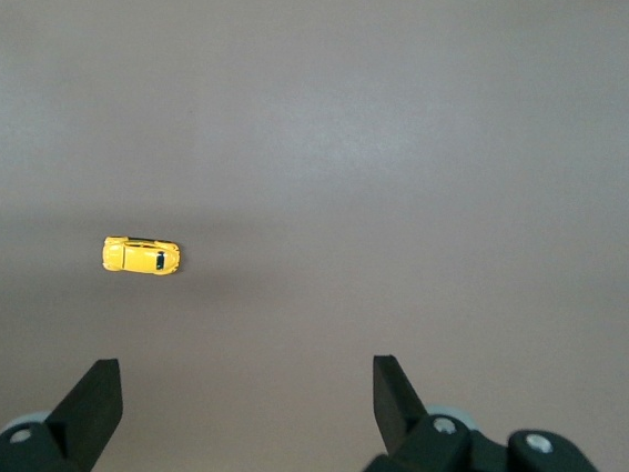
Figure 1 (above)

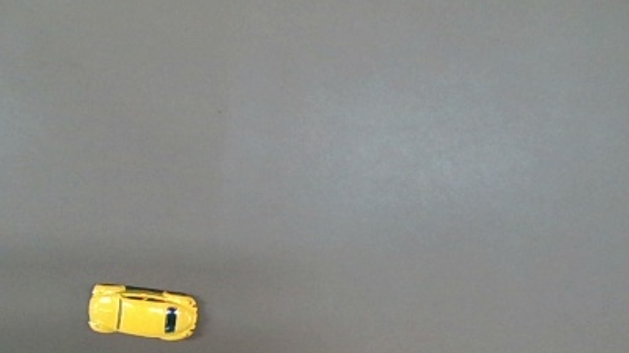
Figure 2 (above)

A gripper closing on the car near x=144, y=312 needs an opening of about 4 cm.
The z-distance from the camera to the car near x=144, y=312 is 57 cm.
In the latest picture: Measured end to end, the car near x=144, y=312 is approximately 11 cm.
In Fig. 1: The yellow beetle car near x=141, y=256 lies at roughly 57 cm from the camera.
